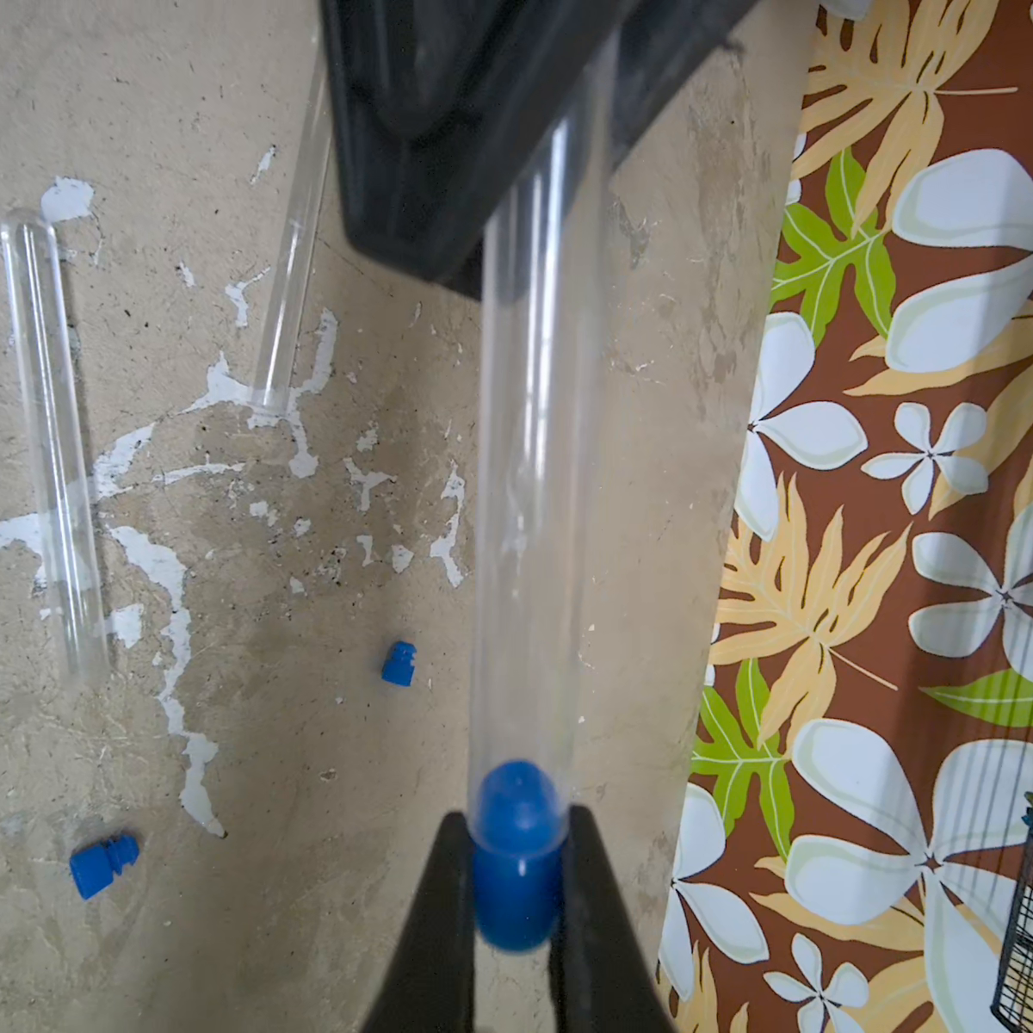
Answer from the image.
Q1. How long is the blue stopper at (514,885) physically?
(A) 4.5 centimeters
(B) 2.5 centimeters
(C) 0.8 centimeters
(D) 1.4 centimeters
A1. (B) 2.5 centimeters

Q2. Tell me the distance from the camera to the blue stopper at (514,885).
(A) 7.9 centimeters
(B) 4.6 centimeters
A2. (A) 7.9 centimeters

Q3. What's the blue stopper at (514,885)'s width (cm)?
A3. 1.2 centimeters.

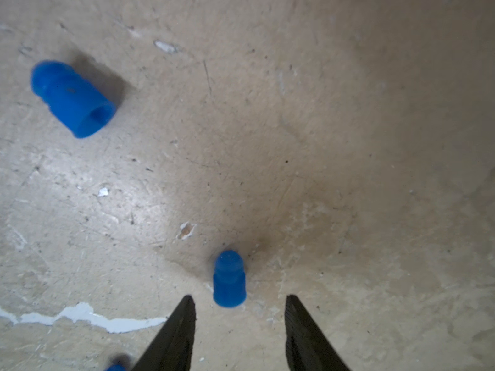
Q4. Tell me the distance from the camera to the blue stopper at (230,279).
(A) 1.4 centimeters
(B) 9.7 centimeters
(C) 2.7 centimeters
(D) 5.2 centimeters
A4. (B) 9.7 centimeters

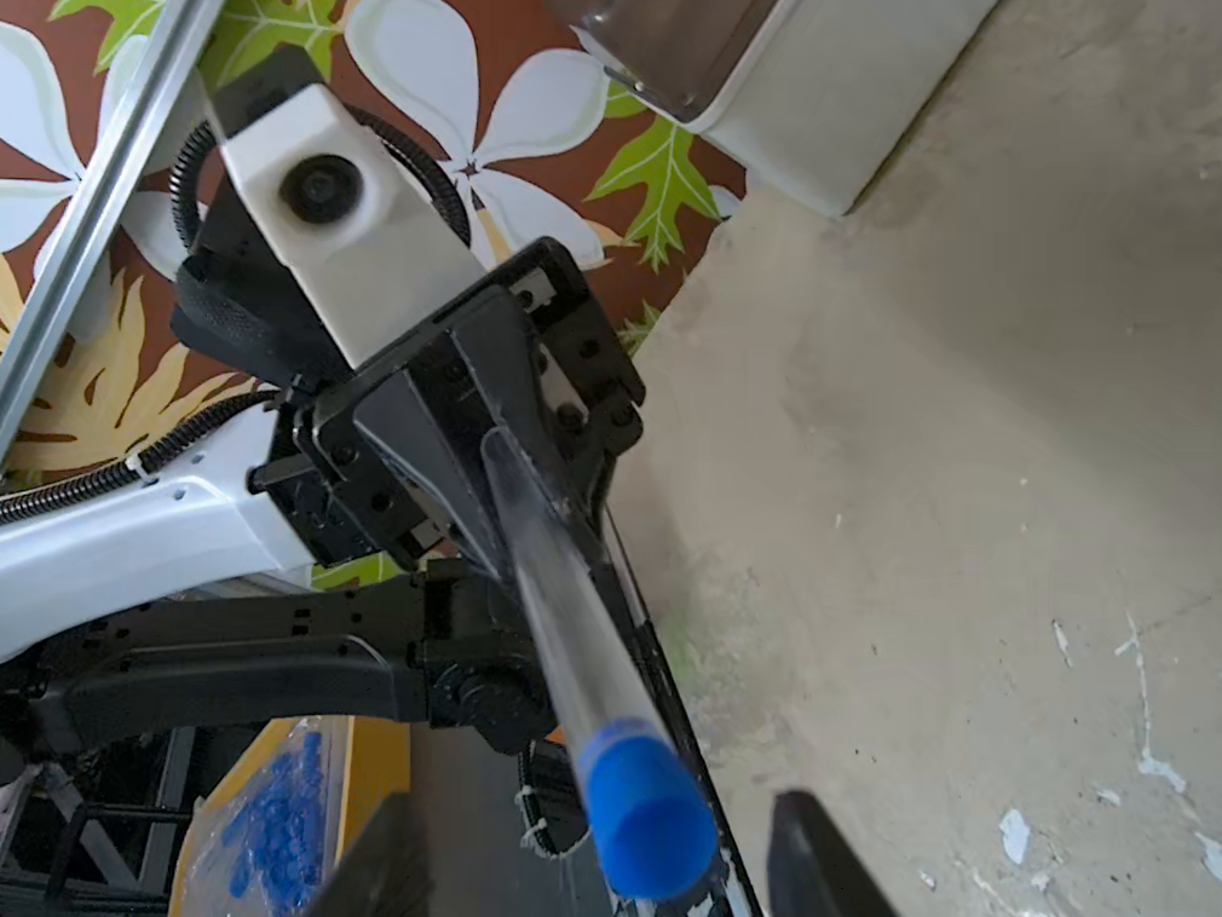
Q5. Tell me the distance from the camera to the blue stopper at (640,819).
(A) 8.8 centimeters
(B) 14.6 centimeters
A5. (A) 8.8 centimeters

